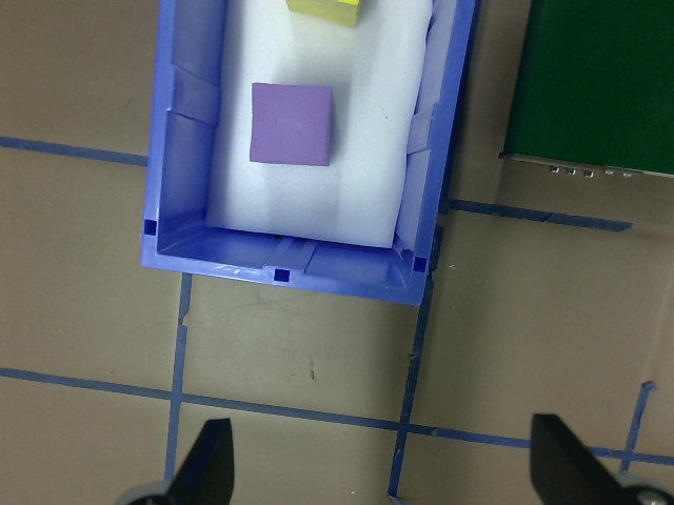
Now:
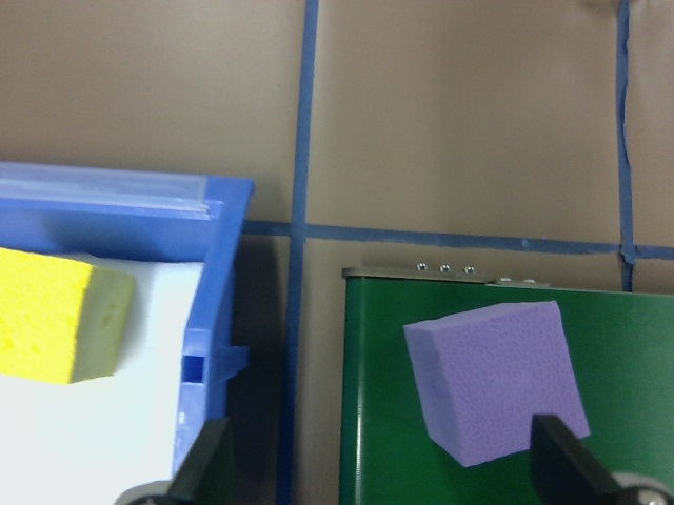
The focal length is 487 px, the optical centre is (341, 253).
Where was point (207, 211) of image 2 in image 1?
out of view
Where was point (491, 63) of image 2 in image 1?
out of view
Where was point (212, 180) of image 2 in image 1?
out of view
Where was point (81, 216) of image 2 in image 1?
out of view
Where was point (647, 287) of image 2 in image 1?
out of view
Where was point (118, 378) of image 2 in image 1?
[360, 32]
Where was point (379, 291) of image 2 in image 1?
out of view
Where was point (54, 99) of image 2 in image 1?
out of view
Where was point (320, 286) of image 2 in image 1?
out of view
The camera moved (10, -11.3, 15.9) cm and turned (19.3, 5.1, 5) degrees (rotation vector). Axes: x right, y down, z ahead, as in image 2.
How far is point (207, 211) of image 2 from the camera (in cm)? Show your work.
Same point in image 1: out of view, so can't triangulate
Depth ~ 27.5 cm
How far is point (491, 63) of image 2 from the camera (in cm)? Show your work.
Same point in image 1: out of view, so can't triangulate
Depth ~ 37.0 cm
